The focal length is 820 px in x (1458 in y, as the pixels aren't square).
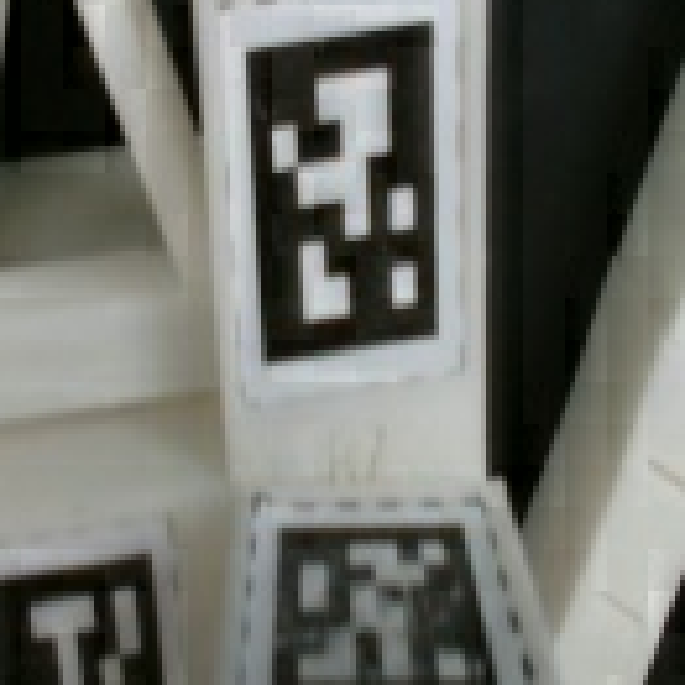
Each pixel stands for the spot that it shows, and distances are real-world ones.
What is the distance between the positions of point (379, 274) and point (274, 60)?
1.8cm

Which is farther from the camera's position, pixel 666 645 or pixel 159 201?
pixel 666 645

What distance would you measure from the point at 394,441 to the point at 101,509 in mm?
36

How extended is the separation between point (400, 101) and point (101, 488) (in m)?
0.044

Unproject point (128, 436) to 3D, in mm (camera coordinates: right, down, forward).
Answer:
(-27, 7, 104)

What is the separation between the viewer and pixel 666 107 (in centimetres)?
19.0

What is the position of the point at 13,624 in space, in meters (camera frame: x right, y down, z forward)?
(-0.041, 0.020, 0.101)

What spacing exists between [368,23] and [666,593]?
0.124 metres

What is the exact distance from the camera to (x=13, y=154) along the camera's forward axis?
18.2 cm

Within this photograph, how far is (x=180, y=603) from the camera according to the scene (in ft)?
0.332

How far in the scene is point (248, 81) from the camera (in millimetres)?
89

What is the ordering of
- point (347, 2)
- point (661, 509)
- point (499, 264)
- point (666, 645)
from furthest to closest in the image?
point (666, 645)
point (499, 264)
point (661, 509)
point (347, 2)

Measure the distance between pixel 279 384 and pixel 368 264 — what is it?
13 mm

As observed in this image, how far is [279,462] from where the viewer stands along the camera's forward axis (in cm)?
9.9

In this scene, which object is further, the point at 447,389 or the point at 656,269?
the point at 656,269

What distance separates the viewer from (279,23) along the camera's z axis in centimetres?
8.8

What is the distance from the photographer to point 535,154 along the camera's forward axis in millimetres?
191

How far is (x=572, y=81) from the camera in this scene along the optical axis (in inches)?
7.38

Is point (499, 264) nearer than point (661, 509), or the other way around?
point (661, 509)

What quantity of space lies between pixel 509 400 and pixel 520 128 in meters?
0.038

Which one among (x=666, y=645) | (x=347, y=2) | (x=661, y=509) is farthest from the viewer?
(x=666, y=645)

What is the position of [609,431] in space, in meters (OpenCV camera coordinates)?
(0.058, 0.011, 0.181)

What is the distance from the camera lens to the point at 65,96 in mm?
181
